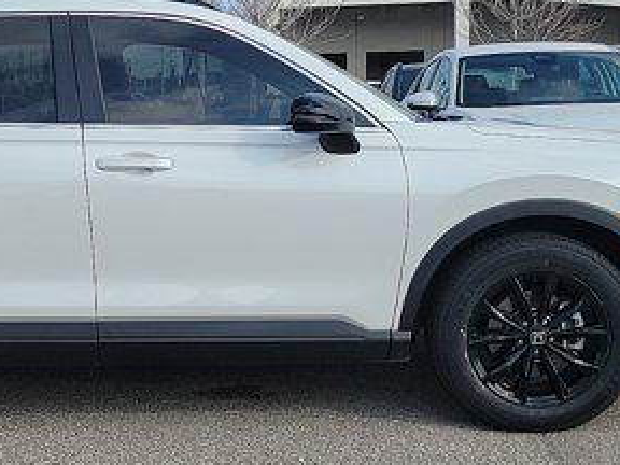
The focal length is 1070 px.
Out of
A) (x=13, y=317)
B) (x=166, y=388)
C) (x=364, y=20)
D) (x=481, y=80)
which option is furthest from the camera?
(x=364, y=20)

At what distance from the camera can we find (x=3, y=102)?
14.0 ft

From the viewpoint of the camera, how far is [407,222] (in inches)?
172

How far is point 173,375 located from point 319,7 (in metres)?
32.6

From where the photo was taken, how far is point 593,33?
4586 centimetres

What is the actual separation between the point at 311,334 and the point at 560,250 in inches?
41.7

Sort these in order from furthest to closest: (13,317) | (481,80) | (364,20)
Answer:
(364,20) → (481,80) → (13,317)

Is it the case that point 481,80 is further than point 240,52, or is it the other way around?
point 481,80

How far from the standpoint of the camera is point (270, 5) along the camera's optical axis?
16490 millimetres

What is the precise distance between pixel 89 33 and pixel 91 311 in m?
1.16

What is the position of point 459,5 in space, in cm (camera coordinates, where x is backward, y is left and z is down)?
(-4178, -559, -863)

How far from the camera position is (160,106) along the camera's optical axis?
433cm

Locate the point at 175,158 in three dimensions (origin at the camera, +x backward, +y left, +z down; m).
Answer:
(-4.24, 0.54, -0.30)

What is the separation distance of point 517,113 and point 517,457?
483cm

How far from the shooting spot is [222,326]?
4.32 meters

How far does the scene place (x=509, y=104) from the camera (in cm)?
917

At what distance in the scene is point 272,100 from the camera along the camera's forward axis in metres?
4.38

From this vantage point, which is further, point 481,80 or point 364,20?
point 364,20

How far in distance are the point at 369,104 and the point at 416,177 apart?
0.37 m

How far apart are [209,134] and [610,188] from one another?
5.31 ft

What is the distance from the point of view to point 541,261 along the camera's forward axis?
4474mm

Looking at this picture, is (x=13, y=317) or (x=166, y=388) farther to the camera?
(x=166, y=388)

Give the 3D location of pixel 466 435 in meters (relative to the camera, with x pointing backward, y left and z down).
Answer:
(-4.53, -0.63, 0.84)
